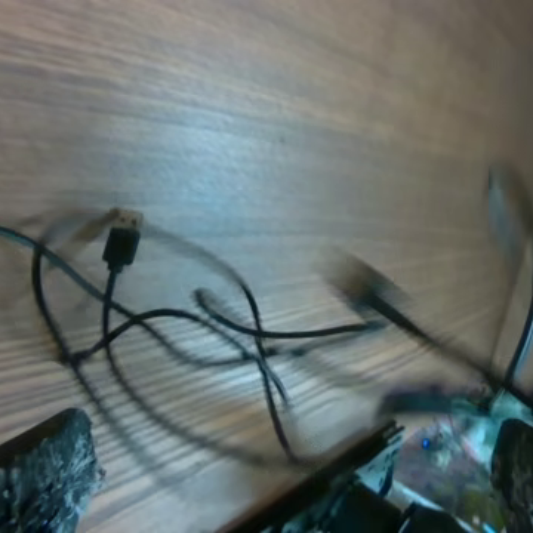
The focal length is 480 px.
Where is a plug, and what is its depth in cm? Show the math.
Location: (119, 252)
Endpoints: (115, 272), (130, 210)
Span in pixels = sqrt((130 - 115)**2 + (272 - 210)**2) = 64 px
Actual span ~ 3.5 cm
Distance from the camera = focal length * actual span / span in pixels = 480 * 3.5 / 64 = 26.2 cm
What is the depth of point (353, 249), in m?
0.432
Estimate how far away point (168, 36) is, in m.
0.243
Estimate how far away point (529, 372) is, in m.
0.885
